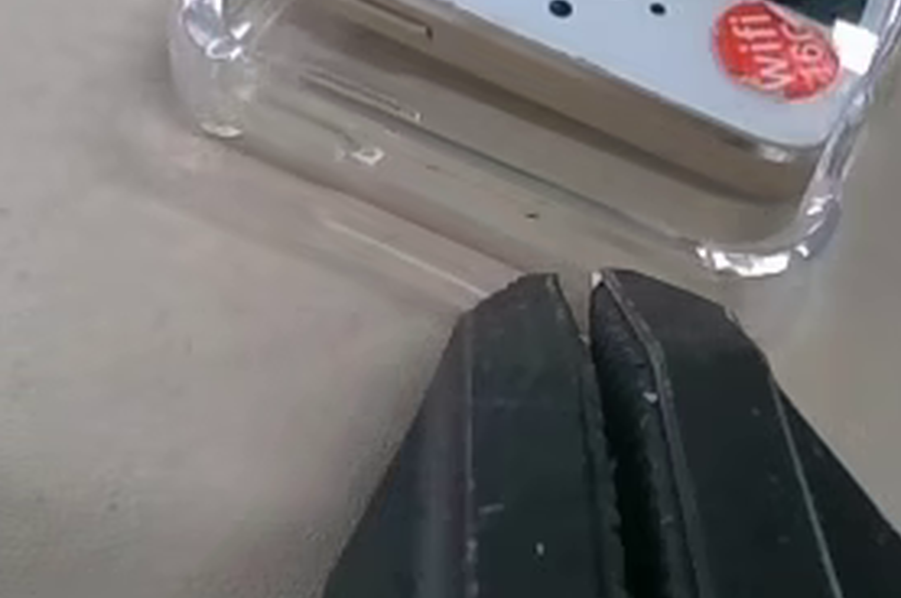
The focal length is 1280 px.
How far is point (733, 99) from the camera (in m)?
0.104
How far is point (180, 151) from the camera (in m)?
0.112
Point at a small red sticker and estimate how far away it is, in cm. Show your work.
Pixel: (772, 50)
Edge pixels: (716, 25), (834, 80)
Size in the image = √((834 − 716)² + (80 − 25)²) = 130 px
Real size ≈ 1.1 cm
Distance from the camera = focal length × real size / size in the image = 1280 × 1.1 / 130 = 10.8 cm
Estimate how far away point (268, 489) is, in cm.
9.6
